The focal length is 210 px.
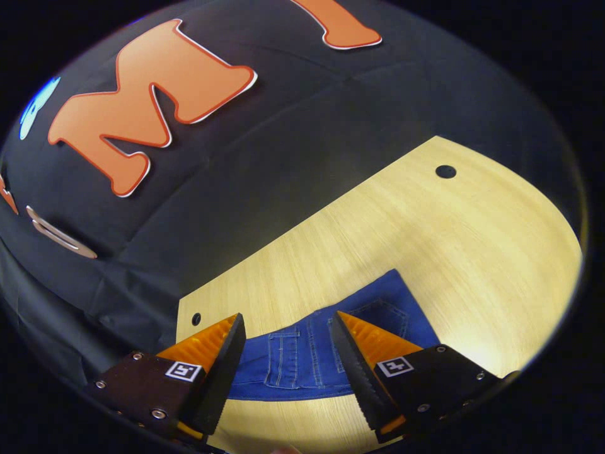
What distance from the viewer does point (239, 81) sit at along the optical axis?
0.23 meters

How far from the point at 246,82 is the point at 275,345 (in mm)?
523

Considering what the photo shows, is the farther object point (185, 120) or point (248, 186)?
point (248, 186)

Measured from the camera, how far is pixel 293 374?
0.25 meters

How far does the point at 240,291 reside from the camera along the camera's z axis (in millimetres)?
519

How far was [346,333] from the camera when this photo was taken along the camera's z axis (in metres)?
0.11

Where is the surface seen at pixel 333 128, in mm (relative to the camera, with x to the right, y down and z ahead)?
(67, -225, 364)

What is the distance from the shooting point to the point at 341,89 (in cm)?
29.7

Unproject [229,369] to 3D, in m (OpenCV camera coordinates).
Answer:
(-0.039, 0.093, 0.083)

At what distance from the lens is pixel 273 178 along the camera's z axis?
41.2cm

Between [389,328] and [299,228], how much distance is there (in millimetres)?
386

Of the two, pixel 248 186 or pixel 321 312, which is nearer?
pixel 321 312

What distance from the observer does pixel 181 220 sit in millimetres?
400

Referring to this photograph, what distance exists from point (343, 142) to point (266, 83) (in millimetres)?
216

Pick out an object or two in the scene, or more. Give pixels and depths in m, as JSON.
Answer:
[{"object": "jeans", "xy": [292, 359], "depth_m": 0.274}, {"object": "back pocket", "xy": [380, 312], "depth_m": 0.274}, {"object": "table", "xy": [412, 221], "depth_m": 0.379}]

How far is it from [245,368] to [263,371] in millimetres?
50

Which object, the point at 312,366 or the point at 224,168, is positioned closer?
the point at 312,366

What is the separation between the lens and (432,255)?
0.31 meters
